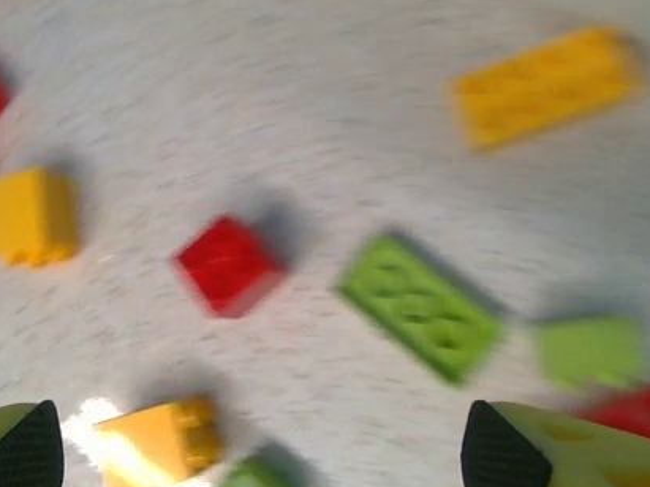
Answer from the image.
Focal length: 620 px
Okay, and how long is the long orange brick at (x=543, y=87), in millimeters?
Around 80 mm, longest side.
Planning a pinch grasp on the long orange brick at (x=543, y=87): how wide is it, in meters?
Around 0.033 m, I'd say.
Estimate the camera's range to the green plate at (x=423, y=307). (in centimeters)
The depth is 25.3 cm.
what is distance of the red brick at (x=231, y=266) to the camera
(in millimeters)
Roughly 250 mm from the viewpoint.
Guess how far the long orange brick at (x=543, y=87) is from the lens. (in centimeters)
Around 24.5 cm.
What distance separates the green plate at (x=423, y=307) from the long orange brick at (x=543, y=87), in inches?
Around 3.9 in.
